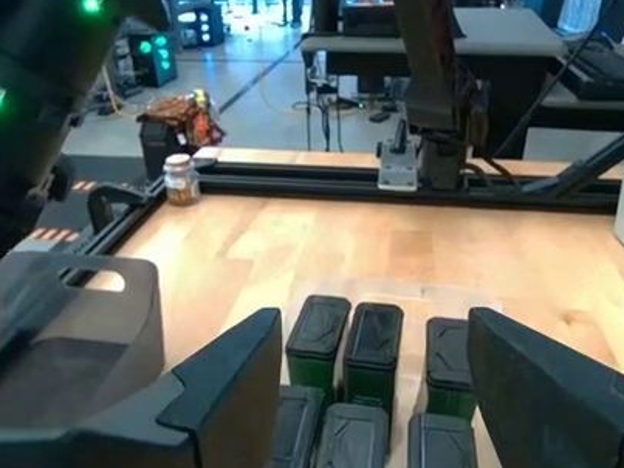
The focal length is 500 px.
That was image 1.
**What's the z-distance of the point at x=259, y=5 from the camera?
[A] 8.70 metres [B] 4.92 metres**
B

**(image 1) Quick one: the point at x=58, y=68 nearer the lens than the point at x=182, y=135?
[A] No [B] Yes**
B

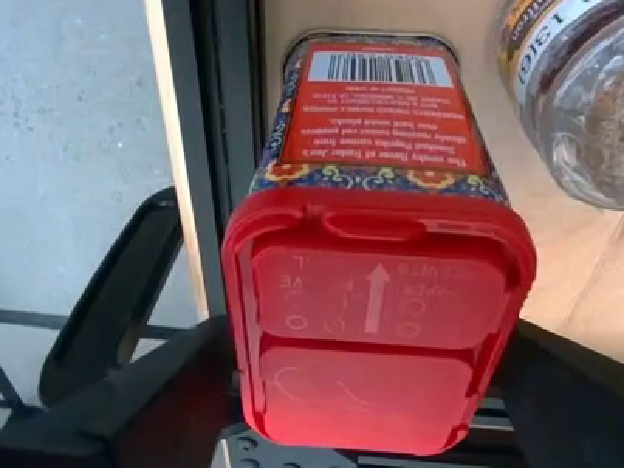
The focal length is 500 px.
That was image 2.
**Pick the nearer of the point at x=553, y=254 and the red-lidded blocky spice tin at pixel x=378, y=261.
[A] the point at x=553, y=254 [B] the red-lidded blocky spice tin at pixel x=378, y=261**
B

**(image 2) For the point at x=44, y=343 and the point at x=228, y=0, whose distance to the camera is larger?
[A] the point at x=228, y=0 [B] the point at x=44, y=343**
B

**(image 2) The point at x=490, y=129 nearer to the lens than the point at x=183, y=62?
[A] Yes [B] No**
B

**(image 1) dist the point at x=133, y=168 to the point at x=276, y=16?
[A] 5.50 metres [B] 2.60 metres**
B

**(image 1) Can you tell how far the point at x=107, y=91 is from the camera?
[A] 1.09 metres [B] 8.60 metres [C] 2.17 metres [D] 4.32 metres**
D

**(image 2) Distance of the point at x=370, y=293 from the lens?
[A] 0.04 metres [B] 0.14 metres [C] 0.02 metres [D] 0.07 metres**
D

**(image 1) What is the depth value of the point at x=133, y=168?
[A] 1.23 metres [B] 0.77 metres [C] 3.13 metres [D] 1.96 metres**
C

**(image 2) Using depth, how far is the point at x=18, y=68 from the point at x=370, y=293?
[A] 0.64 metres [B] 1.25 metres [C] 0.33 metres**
B

